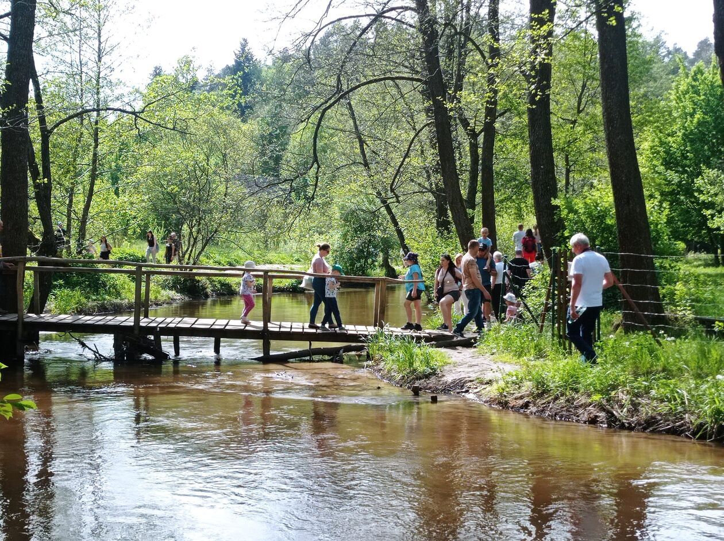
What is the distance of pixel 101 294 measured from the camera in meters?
23.8

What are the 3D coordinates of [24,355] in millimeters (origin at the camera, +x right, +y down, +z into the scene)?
(-6758, 1708, 14805)

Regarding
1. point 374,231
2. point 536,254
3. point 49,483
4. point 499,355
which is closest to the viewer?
point 49,483

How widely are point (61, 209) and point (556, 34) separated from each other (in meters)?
18.6

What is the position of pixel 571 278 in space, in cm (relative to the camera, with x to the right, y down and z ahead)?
(287, 11, 1012)

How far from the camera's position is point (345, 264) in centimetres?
3891

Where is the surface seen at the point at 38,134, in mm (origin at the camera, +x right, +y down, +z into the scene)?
(-9034, -3798, 20672)

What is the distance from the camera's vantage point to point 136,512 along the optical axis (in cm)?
623

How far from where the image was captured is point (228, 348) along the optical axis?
17.1m

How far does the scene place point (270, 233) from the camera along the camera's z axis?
1691 cm

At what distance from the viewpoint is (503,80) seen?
1425 centimetres

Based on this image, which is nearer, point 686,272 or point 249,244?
point 686,272

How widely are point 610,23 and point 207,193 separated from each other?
73.8ft

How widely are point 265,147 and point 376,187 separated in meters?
8.09

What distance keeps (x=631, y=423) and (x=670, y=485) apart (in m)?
2.00

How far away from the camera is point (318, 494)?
6.76 m

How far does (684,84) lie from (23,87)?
3789cm

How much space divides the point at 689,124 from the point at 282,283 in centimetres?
2200

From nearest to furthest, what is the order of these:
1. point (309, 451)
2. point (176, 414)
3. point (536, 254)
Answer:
point (309, 451) → point (176, 414) → point (536, 254)

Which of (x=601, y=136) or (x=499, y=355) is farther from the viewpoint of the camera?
(x=601, y=136)

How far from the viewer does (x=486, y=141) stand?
20.5m

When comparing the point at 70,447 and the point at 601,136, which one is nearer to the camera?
the point at 70,447

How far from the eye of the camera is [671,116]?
3531 cm
